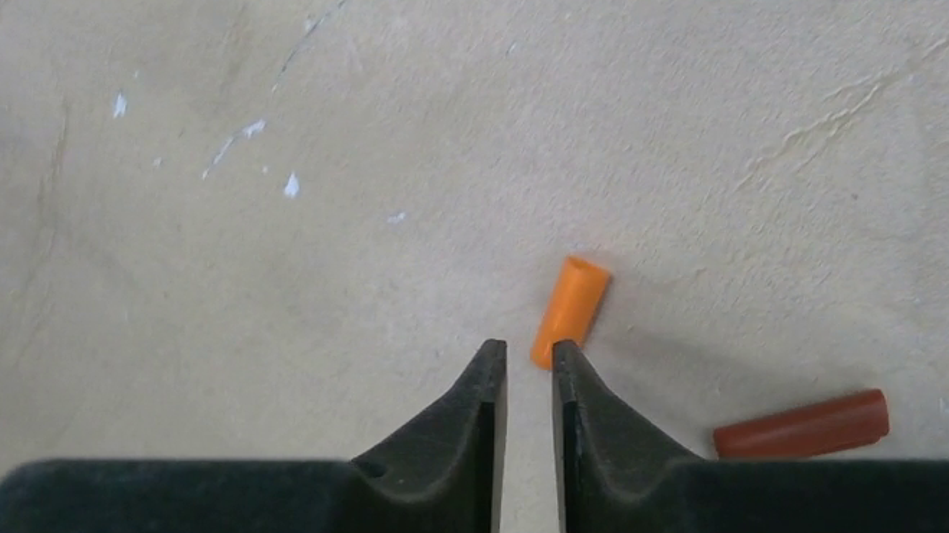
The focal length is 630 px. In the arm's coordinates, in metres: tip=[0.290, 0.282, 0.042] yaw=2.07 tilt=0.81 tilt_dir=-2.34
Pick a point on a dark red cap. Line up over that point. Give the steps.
Dark red cap: at (801, 424)
Going straight down, the gripper lands at: (560, 329)
Error right in the picture ~ 0.064 m
Error up in the picture ~ -0.020 m
Picture right, in the arm's axes = (cos(yaw), sin(yaw)) = (cos(2.07), sin(2.07)) = (-0.479, 0.878)
Picture up, in the arm's axes = (-sin(yaw), cos(yaw)) = (-0.878, -0.479)
Move = error right * picture right + error up * picture up = 0.064 * (-0.479, 0.878) + (-0.020) * (-0.878, -0.479) = (-0.013, 0.066) m
Goal = tip + move = (0.290, 0.282) + (-0.013, 0.066) = (0.277, 0.348) m
Distance to move = sqrt((-0.013)**2 + 0.066**2) = 0.067 m
Lined up before moving (within 0.02 m)? 0.067 >= 0.02, so no
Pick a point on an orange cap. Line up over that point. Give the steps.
Orange cap: at (572, 310)
Going straight down, the gripper lands at: (560, 329)
Error right in the picture ~ 0.005 m
Error up in the picture ~ 0.007 m
Picture right, in the arm's axes = (cos(yaw), sin(yaw)) = (cos(2.07), sin(2.07)) = (-0.479, 0.878)
Picture up, in the arm's axes = (-sin(yaw), cos(yaw)) = (-0.878, -0.479)
Move = error right * picture right + error up * picture up = 0.005 * (-0.479, 0.878) + 0.007 * (-0.878, -0.479) = (-0.009, 0.001) m
Goal = tip + move = (0.290, 0.282) + (-0.009, 0.001) = (0.281, 0.283) m
Distance to move = sqrt((-0.009)**2 + 0.001**2) = 0.009 m
Lined up before moving (within 0.02 m)? 0.009 < 0.02, so yes
